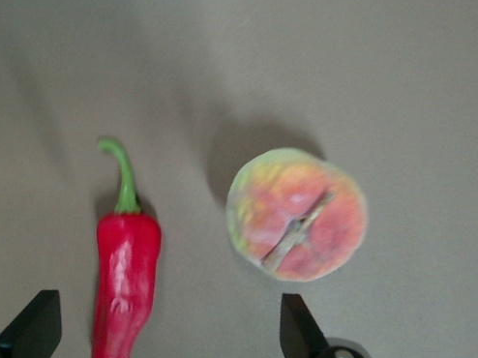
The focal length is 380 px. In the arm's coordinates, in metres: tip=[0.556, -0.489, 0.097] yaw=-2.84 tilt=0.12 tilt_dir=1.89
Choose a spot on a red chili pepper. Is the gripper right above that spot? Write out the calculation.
Red chili pepper: pixel (125, 281)
Going straight down, the gripper lands at: (179, 240)
Gap right in the picture ≈ -0.031 m
Gap up in the picture ≈ -0.013 m
Picture right, in the arm's axes = (cos(yaw), sin(yaw)) = (cos(-2.84), sin(-2.84)) = (-0.955, -0.297)
Picture up, in the arm's axes = (-sin(yaw), cos(yaw)) = (0.297, -0.955)
Move = gap right × picture right + gap up × picture up = -0.031 × (-0.955, -0.297) + (-0.013) × (0.297, -0.955) = (0.026, 0.022) m
Target = tip + move = (0.556, -0.489) + (0.026, 0.022) = (0.582, -0.467) m
Length of the move = √(0.026² + 0.022²) = 0.034 m
Lined up (within 0.02 m)? 0.034 ≥ 0.02, so no
